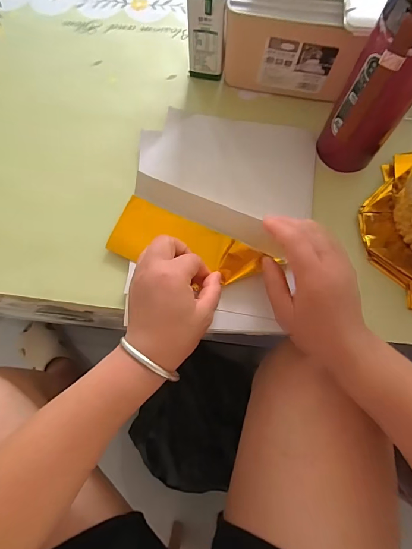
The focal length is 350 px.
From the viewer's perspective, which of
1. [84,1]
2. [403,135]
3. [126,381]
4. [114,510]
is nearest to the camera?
[126,381]

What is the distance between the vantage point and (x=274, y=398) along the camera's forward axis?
1.273 feet

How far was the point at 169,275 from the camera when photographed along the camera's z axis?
29.9cm

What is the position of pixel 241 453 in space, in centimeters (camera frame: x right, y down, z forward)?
(4.2, 21.8, 42.5)

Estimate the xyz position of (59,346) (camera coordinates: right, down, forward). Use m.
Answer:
(-0.343, 0.169, 0.794)

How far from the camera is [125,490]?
3.586 feet

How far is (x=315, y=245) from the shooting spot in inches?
11.76

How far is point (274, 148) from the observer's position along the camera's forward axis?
1.411ft

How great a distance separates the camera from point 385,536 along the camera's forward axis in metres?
0.344

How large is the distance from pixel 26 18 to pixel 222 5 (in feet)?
1.067

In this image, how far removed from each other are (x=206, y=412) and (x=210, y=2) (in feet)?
2.102

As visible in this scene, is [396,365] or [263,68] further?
[263,68]

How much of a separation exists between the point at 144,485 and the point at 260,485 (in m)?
0.906

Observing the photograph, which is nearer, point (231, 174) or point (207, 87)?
point (231, 174)

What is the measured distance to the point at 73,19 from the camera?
49.7 centimetres

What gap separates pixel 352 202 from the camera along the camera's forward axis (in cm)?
41.1

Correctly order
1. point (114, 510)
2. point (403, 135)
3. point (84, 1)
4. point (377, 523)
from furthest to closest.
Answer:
1. point (84, 1)
2. point (403, 135)
3. point (114, 510)
4. point (377, 523)

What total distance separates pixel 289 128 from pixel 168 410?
1.651 feet

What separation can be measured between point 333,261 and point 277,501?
248mm

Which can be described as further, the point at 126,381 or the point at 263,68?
the point at 263,68

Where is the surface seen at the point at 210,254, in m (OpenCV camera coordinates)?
(0.004, -0.022, 0.390)

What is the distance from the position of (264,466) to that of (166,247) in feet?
0.834

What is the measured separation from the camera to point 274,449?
366 millimetres
